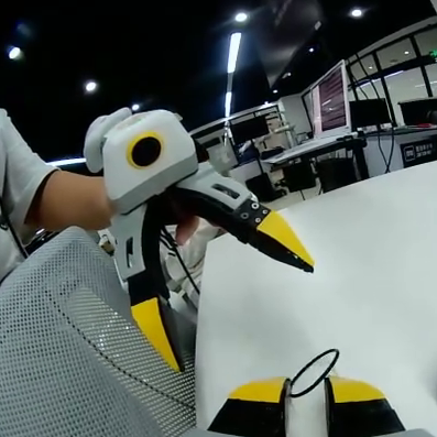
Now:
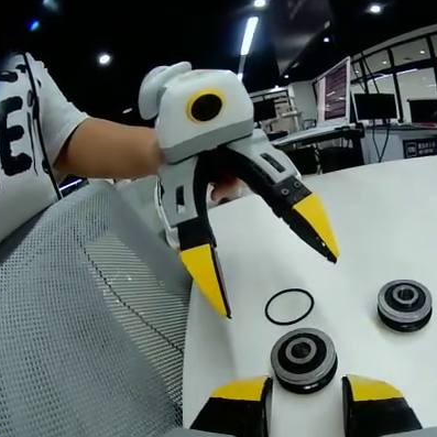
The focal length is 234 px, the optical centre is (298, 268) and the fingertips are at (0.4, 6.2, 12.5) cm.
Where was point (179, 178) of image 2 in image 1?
[130, 230]
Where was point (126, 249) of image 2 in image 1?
[102, 304]
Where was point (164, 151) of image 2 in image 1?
[114, 202]
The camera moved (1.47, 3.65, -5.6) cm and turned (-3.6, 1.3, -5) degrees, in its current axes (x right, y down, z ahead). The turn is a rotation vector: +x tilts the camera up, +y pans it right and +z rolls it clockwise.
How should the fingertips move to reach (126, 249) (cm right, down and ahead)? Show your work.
Match in image 1: (102, 304)
Lens distortion: too large to triangulate
Estimated depth ≈ 20.4 cm
Right of the camera ≈ -18.9 cm
Down from the camera ≈ -2.1 cm
Offset = (right, down, depth) − fingertips = (-18.9, -2.1, 20.4) − (0.4, 6.2, 12.5) = (-19.3, -8.3, 7.9) cm
Between the fingers? no
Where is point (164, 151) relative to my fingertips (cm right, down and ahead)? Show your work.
Match in image 1: (114, 202)
Lens distortion: noticeable, but triangulation still works here
Corrected for the turn = (114, 202) rotated by (3.6, -1.3, 5) degrees = (108, 168)
Parallax in x = 108 − 164 = -56 px
Pixels from centre = 108 − 298 = -190 px
Depth = (focal length × move right − pixels from centre × move ahead) ÷ parallax = (234 × 1.47 − (-190) × (-5.6)) ÷ (-56) = (343.98 − 1064) ÷ (-56) = -720.02 ÷ (-56) = 12.9 cm
Right of the camera ≈ -9.4 cm
Down from the camera ≈ -8.2 cm
Offset = (right, down, depth) − fingertips = (-9.4, -8.2, 12.9) − (0.4, 6.2, 12.5) = (-9.8, -14.4, 0.4) cm
Between the fingers? no
